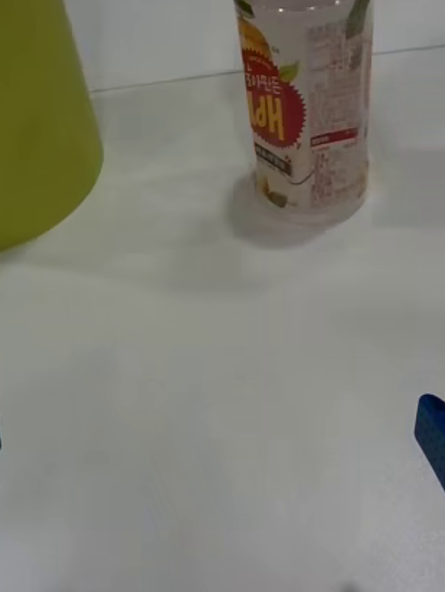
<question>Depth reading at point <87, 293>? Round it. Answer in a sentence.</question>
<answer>Along the camera's viewing axis, point <87, 293> is 13 inches out.</answer>
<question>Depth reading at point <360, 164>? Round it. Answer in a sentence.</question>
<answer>Along the camera's viewing axis, point <360, 164> is 13 inches out.</answer>
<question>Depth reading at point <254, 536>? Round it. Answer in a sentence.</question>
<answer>Along the camera's viewing axis, point <254, 536> is 10 inches out.</answer>
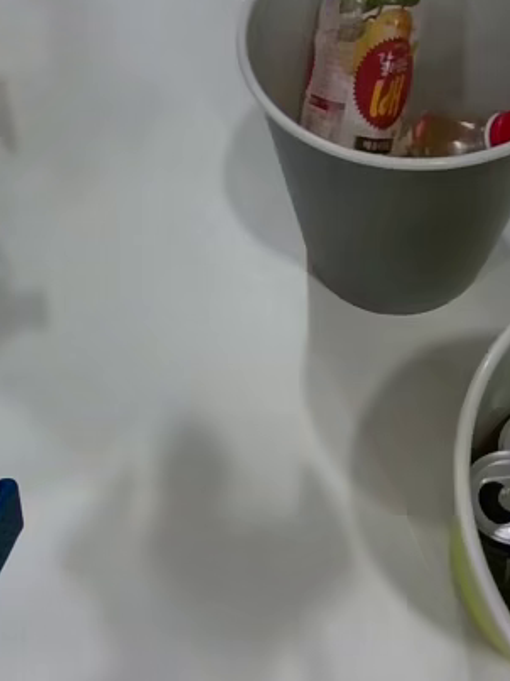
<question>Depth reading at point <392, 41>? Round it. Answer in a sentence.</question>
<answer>Along the camera's viewing axis, point <392, 41> is 15 inches out.</answer>
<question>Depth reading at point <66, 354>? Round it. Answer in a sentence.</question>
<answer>Along the camera's viewing axis, point <66, 354> is 22 inches out.</answer>
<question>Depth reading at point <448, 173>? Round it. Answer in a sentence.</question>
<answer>Along the camera's viewing axis, point <448, 173> is 13 inches out.</answer>
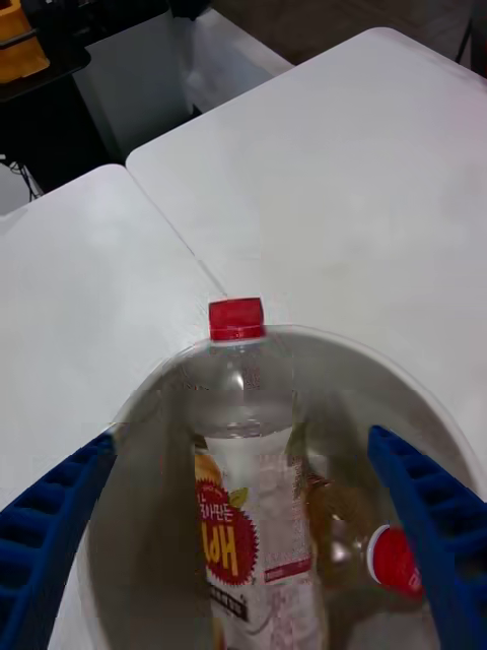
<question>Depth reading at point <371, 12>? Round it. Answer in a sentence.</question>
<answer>Along the camera's viewing axis, point <371, 12> is 79 inches out.</answer>
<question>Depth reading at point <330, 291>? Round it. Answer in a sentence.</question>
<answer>Along the camera's viewing axis, point <330, 291> is 20 inches out.</answer>
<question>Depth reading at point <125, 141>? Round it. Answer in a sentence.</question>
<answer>Along the camera's viewing axis, point <125, 141> is 42 inches out.</answer>
